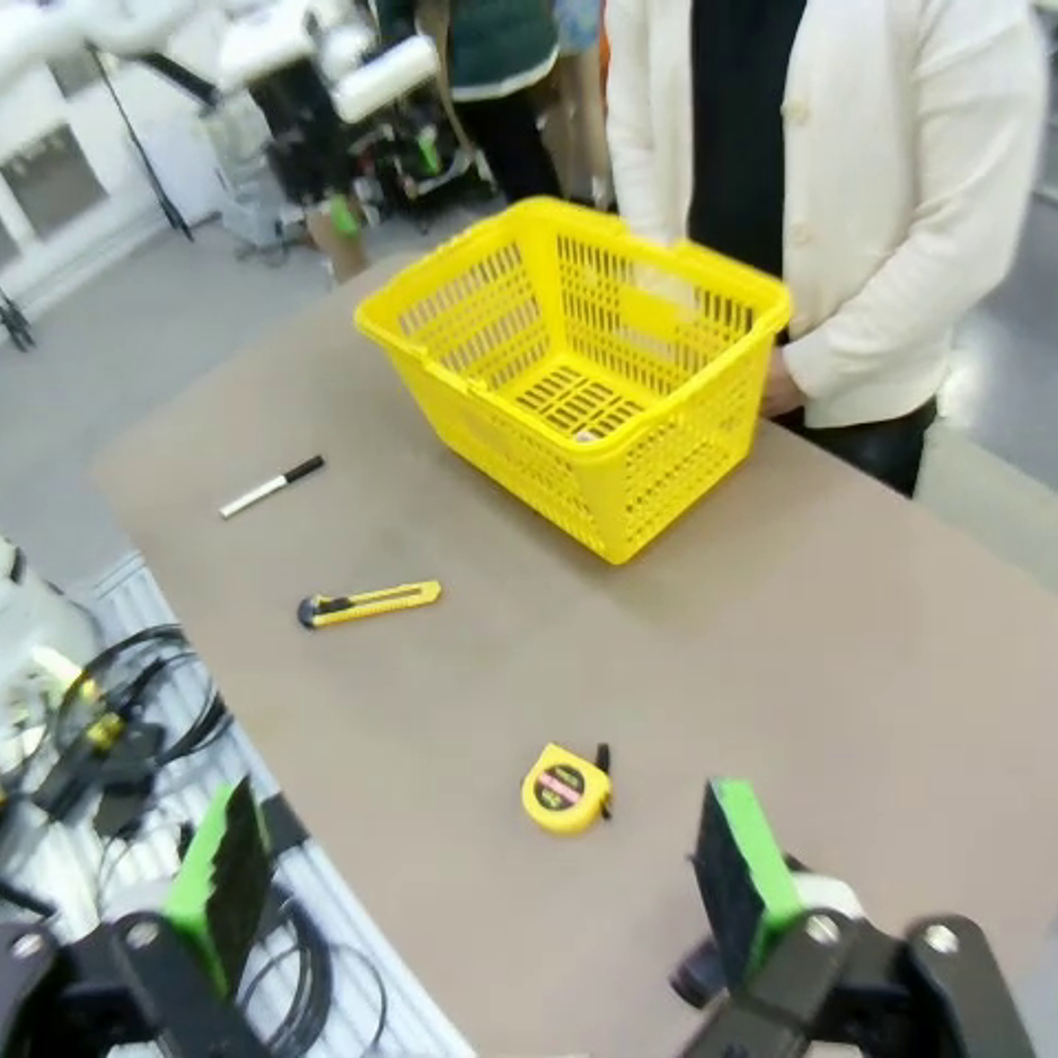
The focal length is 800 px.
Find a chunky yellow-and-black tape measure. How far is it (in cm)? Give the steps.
Position in the image: (565, 790)
Edge pixels: (526, 779), (609, 807)
Span in pixels = sqrt((609 - 526)^2 + (807 - 779)^2) = 88 px
Real span: about 6.6 cm
Distance = focal length * real span / span in pixels = 800 * 6.6 / 88 = 60.0 cm
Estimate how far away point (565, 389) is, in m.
0.88
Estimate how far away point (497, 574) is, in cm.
74.9
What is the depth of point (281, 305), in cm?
302.0
